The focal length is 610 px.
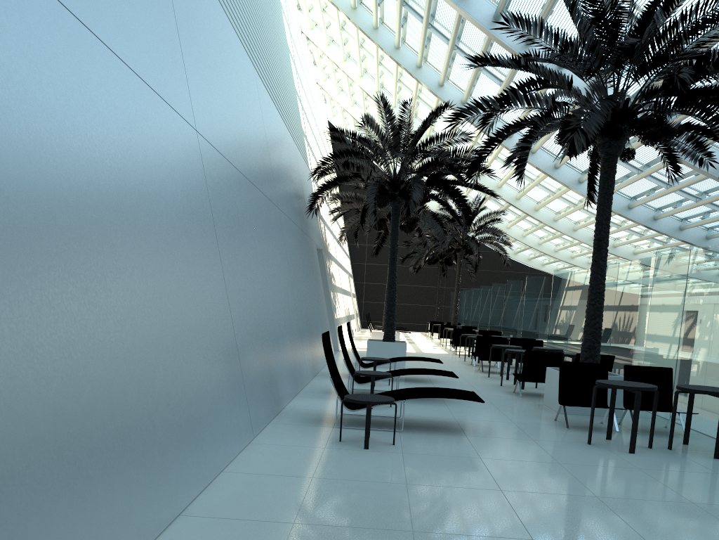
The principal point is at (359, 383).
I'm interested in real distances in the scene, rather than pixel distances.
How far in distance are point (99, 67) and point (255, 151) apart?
19.5ft

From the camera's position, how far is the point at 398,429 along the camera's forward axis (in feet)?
24.7

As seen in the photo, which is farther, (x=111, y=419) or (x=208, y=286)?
(x=208, y=286)

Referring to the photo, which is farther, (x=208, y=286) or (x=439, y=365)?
(x=439, y=365)

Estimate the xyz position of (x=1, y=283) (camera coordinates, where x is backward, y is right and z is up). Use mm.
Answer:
(-2660, -1558, 436)

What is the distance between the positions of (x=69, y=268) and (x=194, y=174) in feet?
10.2

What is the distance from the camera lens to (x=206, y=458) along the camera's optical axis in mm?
5008

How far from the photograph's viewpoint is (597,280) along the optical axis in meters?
9.89

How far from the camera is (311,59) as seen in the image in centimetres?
3083

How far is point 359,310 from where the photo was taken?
132 feet

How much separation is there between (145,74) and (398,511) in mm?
4060

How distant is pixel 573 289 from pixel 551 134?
6.37 m

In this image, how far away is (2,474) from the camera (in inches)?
97.3

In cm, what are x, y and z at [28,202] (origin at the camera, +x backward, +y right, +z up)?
(-298, -161, 88)

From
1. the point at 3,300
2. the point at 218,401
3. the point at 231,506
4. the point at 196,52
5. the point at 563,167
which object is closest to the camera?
the point at 3,300

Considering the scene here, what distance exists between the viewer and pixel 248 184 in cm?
876

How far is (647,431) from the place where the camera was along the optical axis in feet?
28.1

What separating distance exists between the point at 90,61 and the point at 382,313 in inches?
1440

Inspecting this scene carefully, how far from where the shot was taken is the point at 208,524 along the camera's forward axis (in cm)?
412

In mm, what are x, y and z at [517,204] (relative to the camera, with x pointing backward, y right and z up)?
(-26877, 6952, 7884)

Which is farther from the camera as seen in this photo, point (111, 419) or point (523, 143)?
point (523, 143)

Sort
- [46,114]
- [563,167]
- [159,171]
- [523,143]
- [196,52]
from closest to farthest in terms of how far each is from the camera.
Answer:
[46,114] < [159,171] < [196,52] < [523,143] < [563,167]

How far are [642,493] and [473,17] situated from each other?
44.0ft
